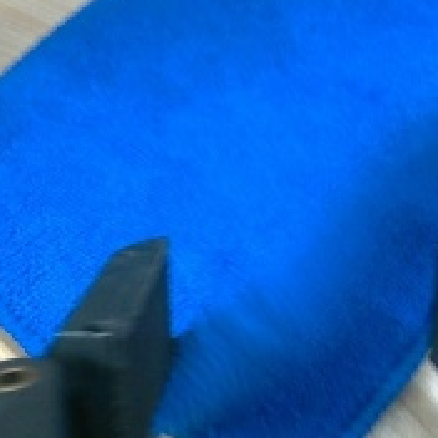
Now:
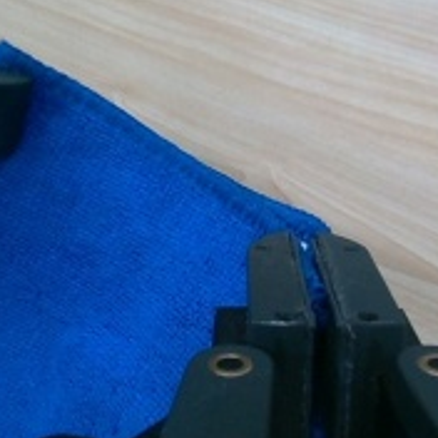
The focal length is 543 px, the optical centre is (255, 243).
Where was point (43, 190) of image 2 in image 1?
out of view
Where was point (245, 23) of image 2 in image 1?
out of view
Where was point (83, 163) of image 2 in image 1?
out of view
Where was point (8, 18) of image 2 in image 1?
out of view
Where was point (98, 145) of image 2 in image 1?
out of view
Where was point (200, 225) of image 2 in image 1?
out of view
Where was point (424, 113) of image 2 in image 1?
out of view
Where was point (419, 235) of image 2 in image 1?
out of view
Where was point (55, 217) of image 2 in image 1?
out of view
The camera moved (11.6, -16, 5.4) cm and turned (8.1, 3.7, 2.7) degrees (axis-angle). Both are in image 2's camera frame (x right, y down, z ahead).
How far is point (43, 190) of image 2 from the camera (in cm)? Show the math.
Same point in image 1: out of view, so can't triangulate
Depth by eye ≈ 12.5 cm
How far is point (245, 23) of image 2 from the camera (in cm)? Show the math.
Same point in image 1: out of view, so can't triangulate
Depth by eye ≈ 29.9 cm
